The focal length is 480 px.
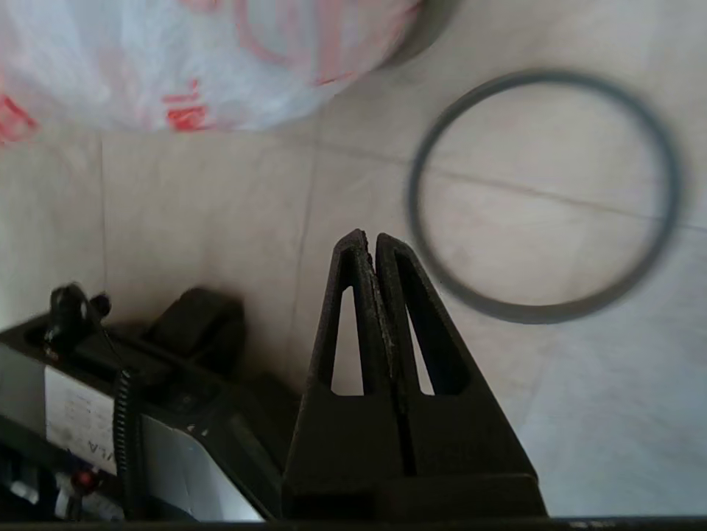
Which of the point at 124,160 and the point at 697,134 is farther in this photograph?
the point at 124,160

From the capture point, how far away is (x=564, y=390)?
1.758ft

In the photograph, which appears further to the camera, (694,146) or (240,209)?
(240,209)

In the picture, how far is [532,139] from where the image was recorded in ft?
1.53

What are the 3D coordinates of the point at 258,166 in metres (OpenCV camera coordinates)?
(-0.115, -0.118, 0.561)

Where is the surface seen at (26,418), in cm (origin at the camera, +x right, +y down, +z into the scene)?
(-32.1, 15.0, 44.2)

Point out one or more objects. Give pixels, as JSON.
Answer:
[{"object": "grey rim hoop", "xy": [540, 195]}]

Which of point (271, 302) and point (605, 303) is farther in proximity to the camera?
point (271, 302)

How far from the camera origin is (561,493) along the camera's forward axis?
1.886ft

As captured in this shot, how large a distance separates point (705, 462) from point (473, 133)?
43.8 cm

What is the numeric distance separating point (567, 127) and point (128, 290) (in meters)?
0.61

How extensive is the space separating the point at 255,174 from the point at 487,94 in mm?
275

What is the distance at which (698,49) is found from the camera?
40.1 cm

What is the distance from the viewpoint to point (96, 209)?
2.165 feet

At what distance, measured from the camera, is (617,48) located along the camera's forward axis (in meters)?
0.42

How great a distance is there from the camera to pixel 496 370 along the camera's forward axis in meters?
0.55

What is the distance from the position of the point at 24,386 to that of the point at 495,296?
489 mm

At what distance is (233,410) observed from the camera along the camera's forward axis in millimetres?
433
